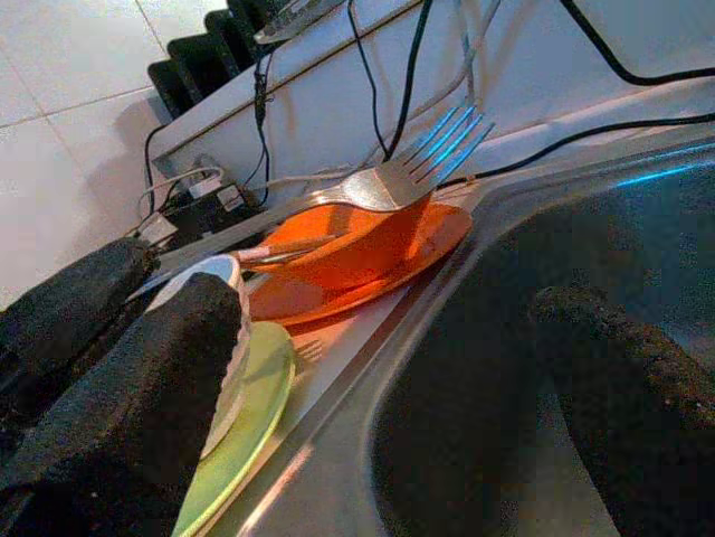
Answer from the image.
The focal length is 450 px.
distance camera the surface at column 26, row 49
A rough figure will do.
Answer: The depth is 0.71 meters.
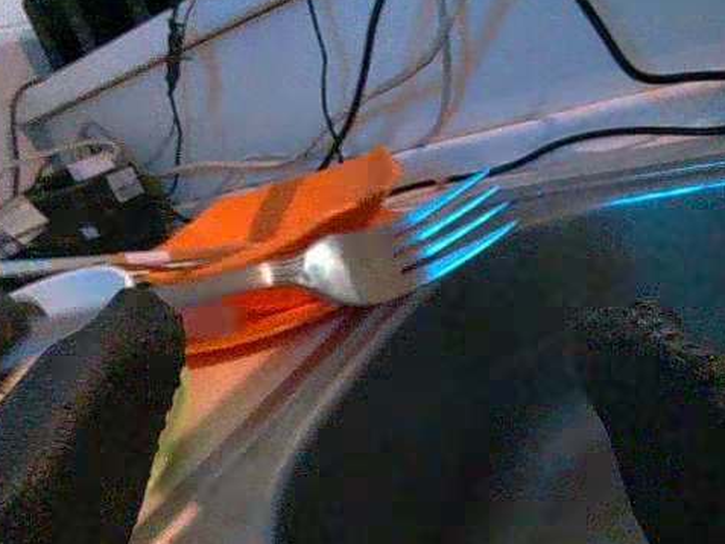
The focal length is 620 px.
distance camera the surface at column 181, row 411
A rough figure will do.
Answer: The depth is 0.32 meters.
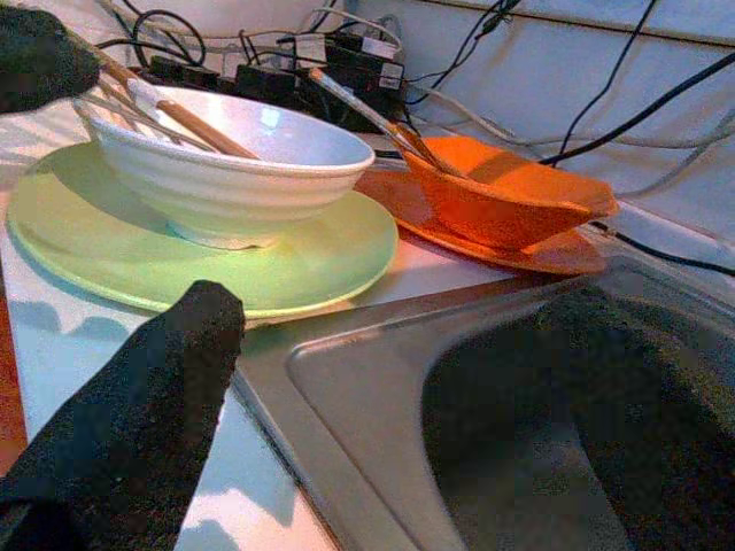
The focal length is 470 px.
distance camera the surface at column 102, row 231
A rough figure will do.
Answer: The depth is 0.24 meters.
